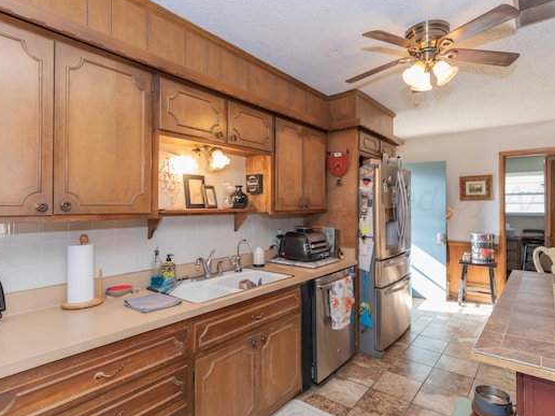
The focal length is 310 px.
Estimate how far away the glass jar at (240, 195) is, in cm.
235.7
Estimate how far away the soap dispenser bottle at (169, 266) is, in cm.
197.8
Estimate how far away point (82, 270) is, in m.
1.550
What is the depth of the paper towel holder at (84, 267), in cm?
159.7
